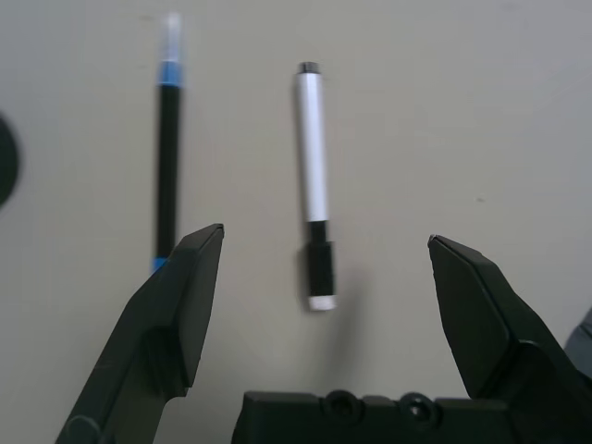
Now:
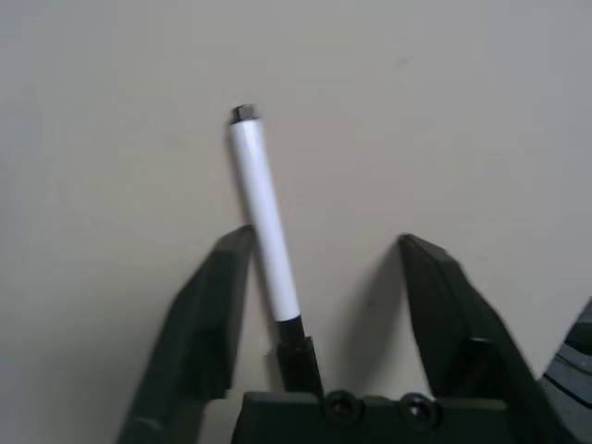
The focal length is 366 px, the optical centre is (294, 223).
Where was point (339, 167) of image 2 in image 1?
[451, 118]
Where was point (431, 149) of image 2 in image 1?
[525, 99]
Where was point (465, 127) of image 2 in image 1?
[554, 80]
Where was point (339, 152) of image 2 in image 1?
[451, 106]
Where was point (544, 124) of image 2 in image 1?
out of view
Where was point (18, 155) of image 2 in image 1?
[210, 122]
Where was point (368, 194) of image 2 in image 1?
[475, 137]
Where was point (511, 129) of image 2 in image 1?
out of view
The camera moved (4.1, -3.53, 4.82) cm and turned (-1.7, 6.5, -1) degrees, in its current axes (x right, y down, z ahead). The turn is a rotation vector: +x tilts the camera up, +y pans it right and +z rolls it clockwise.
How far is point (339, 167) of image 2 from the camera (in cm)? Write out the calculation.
Same point in image 1: (451, 118)
Lens distortion: small
Corrected for the turn = (451, 118) rotated by (1.7, -6.5, 1) degrees = (407, 113)
Parallax in x = 407 - 339 = 68 px
Pixels from centre = 407 - 294 = 113 px
Depth = (focal length * move right - pixels from centre * move ahead) / parallax = (366 * 4.1 - 113 * 4.82) / 68 = (1500.6 - 544.66) / 68 = 955.94 / 68 = 14.1 cm
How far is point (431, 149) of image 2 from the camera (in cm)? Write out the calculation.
Same point in image 1: (525, 99)
Lens distortion: small
Corrected for the turn = (525, 99) rotated by (1.7, -6.5, 1) degrees = (475, 98)
Parallax in y = 98 - 149 = -51 px
Pixels from centre = 98 - 223 = -125 px
Depth = (focal length * move down - pixels from centre * move ahead) / parallax = (366 * (-3.53) - (-125) * 4.82) / (-51) = (-1291.98 - (-602.5)) / (-51) = -689.48 / (-51) = 13.5 cm
